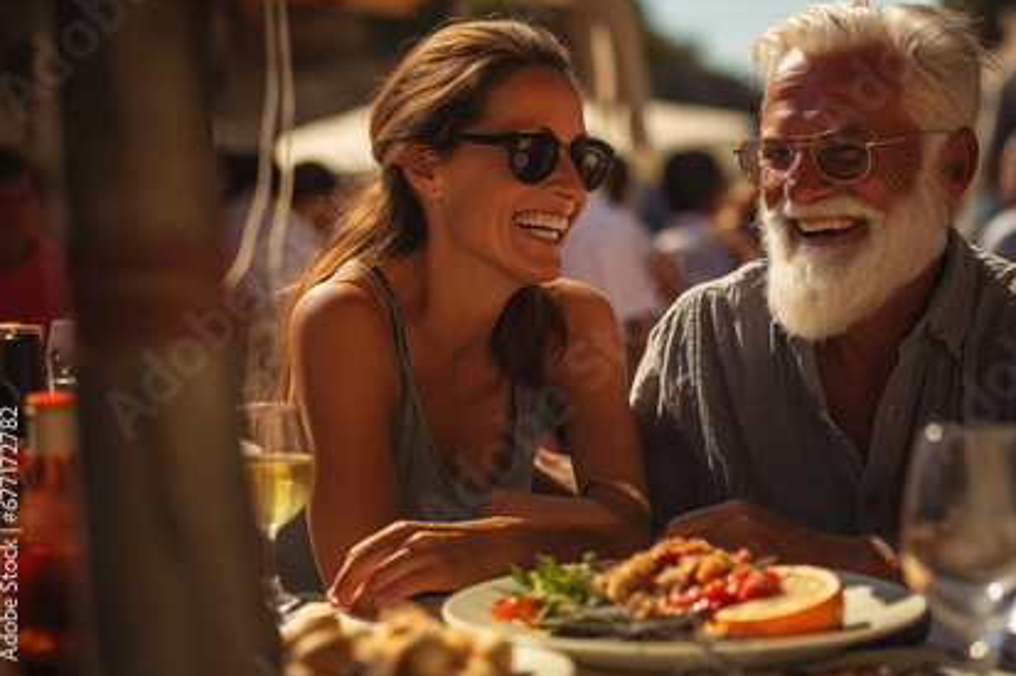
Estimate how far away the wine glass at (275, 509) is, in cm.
177.2
